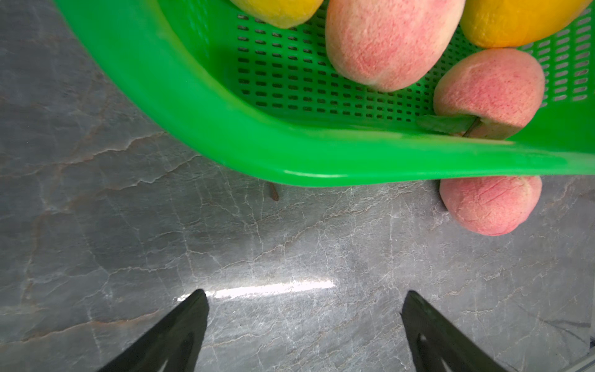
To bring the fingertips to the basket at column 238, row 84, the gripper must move 4 cm to the left, 8 cm up and 9 cm forward.
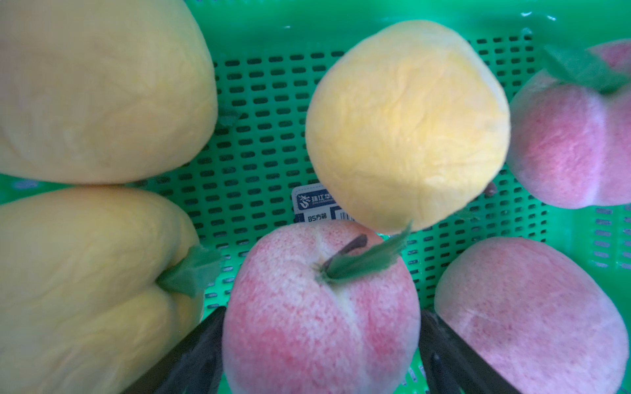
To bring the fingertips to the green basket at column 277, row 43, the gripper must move 2 cm to the left, 10 cm up and 8 cm forward.
